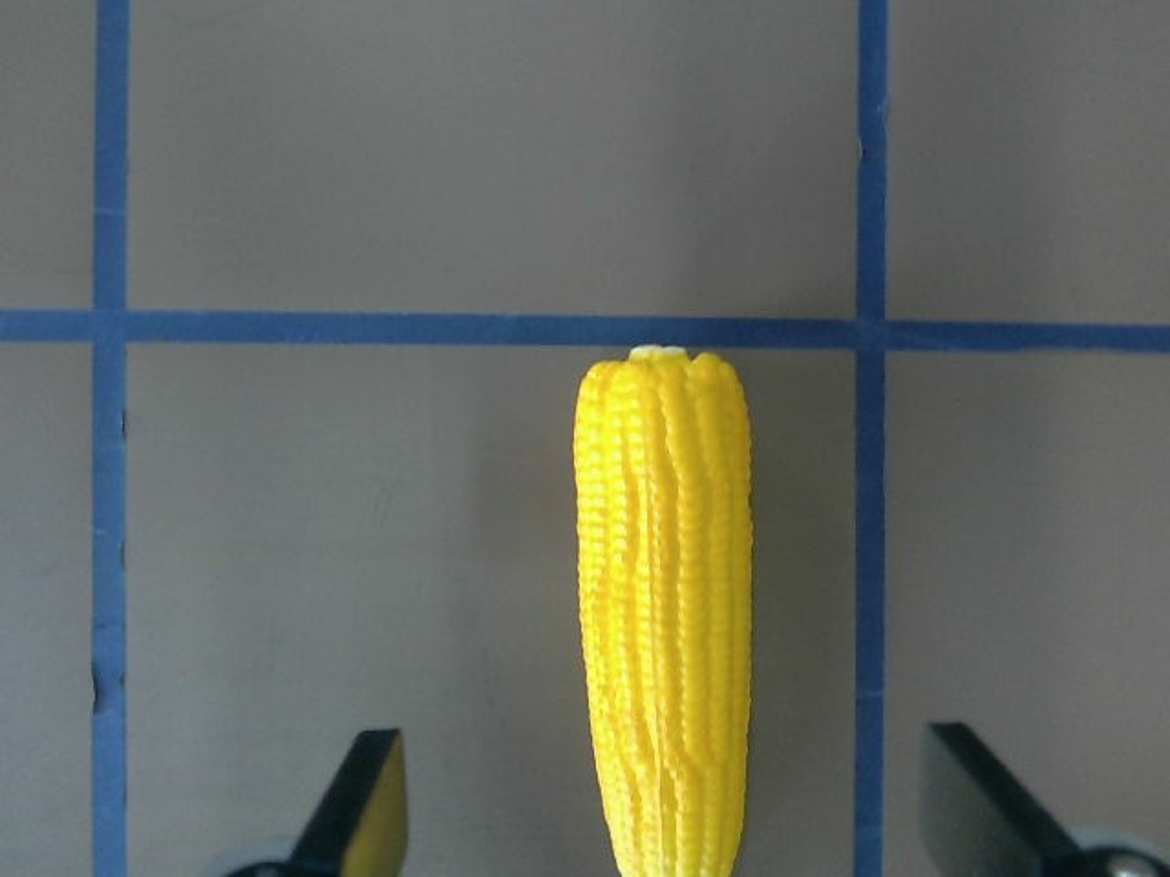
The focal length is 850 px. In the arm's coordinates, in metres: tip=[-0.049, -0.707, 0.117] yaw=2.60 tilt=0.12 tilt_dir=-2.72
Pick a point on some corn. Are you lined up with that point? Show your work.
Corn: pixel (660, 433)
Where the gripper would land: (617, 648)
Offset right in the picture ≈ 0.012 m
Offset up in the picture ≈ 0.058 m
Picture right, in the arm's axes = (cos(yaw), sin(yaw)) = (cos(2.60), sin(2.60)) = (-0.857, 0.516)
Picture up, in the arm's axes = (-sin(yaw), cos(yaw)) = (-0.516, -0.857)
Move = offset right * picture right + offset up * picture up = 0.012 * (-0.857, 0.516) + 0.058 * (-0.516, -0.857) = (-0.040, -0.044) m
Target = tip + move = (-0.049, -0.707) + (-0.040, -0.044) = (-0.089, -0.751) m
Length of the move = sqrt((-0.040)^2 + (-0.044)^2) = 0.059 m
Lined up (within 0.02 m)? 0.059 >= 0.02, so no
